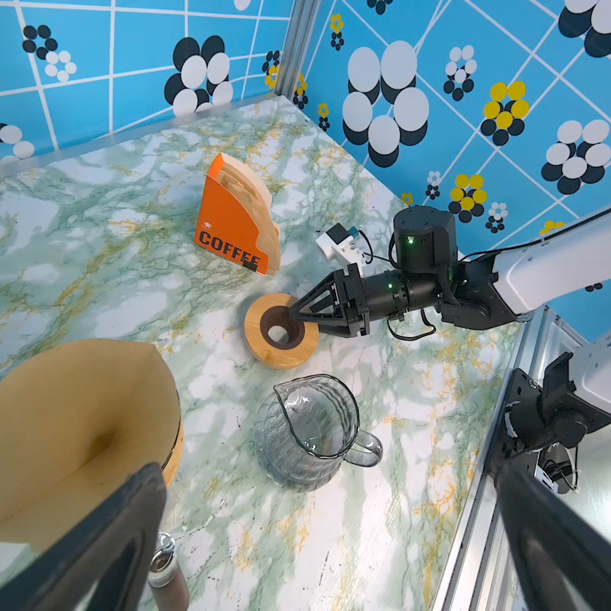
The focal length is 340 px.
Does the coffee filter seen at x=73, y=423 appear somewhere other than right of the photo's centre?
yes
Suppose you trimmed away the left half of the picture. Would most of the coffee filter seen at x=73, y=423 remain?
no
